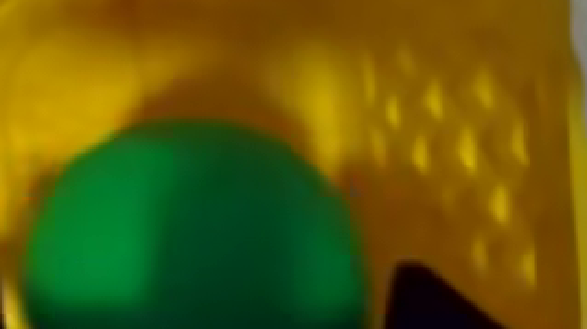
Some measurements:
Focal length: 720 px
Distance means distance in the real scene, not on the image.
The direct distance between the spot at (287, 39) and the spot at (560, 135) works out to 10.5 cm.
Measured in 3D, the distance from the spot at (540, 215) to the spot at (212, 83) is 11.1 cm.
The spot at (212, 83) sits 21.9 cm from the camera.
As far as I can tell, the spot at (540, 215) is 14.9 cm from the camera.
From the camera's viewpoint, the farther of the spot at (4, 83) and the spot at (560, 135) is the spot at (4, 83).
